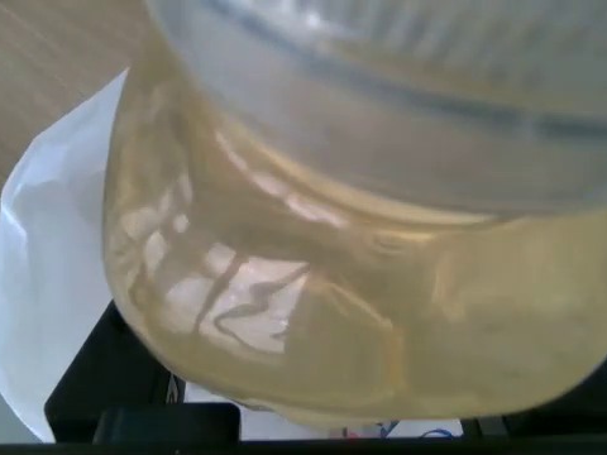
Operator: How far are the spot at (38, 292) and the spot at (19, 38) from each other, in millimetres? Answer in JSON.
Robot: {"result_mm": 339}
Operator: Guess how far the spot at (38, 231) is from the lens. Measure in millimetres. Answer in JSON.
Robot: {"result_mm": 174}
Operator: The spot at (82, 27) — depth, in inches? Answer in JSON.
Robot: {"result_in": 14.5}
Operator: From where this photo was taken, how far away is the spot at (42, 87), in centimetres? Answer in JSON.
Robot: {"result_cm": 34.3}
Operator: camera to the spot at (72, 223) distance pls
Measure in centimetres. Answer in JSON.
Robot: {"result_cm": 18.7}
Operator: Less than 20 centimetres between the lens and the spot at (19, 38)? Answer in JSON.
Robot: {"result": false}
